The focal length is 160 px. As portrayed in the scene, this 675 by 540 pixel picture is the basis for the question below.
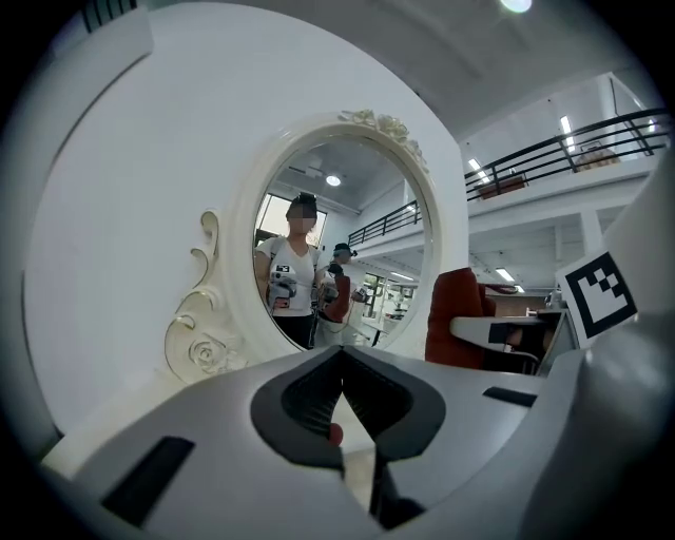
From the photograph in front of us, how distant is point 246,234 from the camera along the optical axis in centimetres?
23.0

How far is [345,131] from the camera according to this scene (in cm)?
32.4

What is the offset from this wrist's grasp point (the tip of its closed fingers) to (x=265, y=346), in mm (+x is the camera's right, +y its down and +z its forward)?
(-126, 74, 119)

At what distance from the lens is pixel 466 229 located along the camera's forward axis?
0.556m

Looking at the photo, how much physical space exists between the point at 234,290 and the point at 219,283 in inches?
1.03

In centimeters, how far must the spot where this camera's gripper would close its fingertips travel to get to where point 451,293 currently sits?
13.8

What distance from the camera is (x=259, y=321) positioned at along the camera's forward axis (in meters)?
0.234

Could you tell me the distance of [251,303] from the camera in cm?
23.1

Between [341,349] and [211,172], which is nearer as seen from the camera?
[341,349]

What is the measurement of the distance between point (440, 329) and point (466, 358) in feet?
0.148

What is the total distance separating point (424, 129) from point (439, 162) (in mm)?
162

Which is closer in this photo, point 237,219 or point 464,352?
point 464,352

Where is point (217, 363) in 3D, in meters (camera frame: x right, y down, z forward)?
(-0.191, 0.152, 0.194)

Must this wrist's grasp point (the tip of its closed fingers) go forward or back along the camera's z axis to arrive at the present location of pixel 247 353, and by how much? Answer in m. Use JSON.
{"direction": "forward", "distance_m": 0.109}

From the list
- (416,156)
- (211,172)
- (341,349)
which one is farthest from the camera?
(416,156)

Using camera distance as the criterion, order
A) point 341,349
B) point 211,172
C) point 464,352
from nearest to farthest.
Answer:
point 341,349 → point 464,352 → point 211,172

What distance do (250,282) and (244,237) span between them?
71 mm

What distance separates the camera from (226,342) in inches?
8.20

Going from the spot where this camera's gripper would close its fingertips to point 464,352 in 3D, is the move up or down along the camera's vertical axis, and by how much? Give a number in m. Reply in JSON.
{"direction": "down", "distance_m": 0.042}

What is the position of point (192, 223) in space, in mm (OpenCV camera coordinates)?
(-230, -70, 195)

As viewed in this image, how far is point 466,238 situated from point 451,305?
0.571m

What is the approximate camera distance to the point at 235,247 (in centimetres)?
22.0

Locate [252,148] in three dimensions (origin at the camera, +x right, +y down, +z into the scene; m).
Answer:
(-0.157, -0.219, 0.230)

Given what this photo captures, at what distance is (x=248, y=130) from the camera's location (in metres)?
0.226

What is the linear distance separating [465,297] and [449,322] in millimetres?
34

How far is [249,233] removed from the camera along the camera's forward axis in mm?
234

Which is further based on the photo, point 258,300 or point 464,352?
point 258,300
